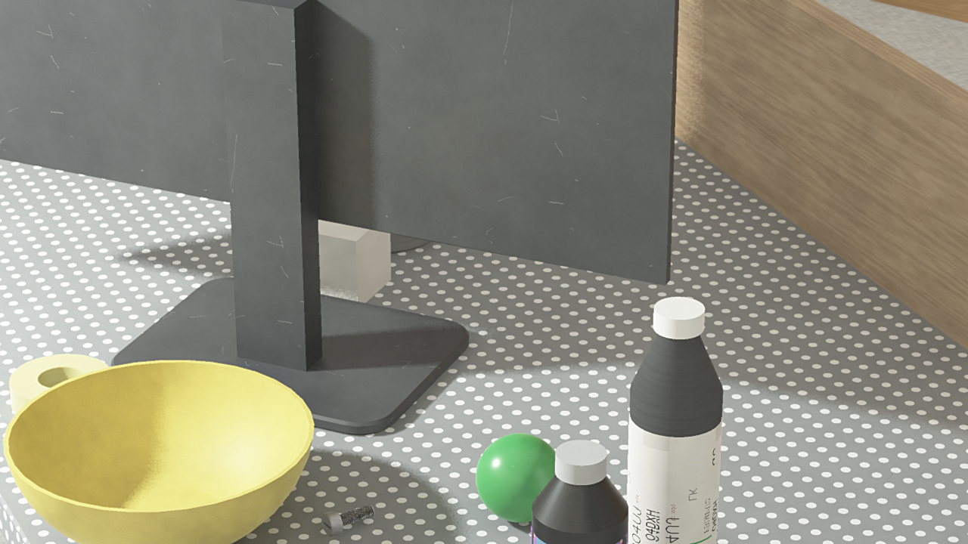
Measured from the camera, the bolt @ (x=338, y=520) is 1.7 m away.
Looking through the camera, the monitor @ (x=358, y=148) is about 1.8 m away.
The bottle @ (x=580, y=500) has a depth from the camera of 1.5 m.
